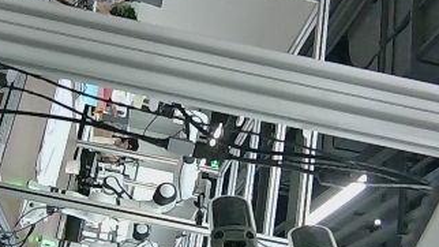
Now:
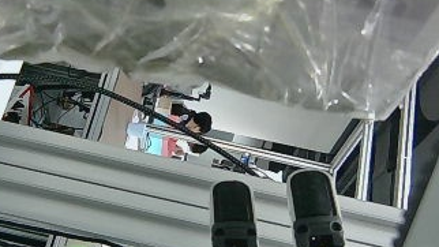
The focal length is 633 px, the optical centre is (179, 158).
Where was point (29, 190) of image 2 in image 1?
out of view
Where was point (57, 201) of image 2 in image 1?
out of view
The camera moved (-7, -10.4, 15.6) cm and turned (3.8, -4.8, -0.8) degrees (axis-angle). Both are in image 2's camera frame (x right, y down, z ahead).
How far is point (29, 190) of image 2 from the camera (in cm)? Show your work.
Match in image 1: out of view, so can't triangulate
Depth by eye ≈ 42.3 cm
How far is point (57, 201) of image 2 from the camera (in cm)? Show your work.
Match in image 1: out of view, so can't triangulate
Depth by eye ≈ 42.2 cm
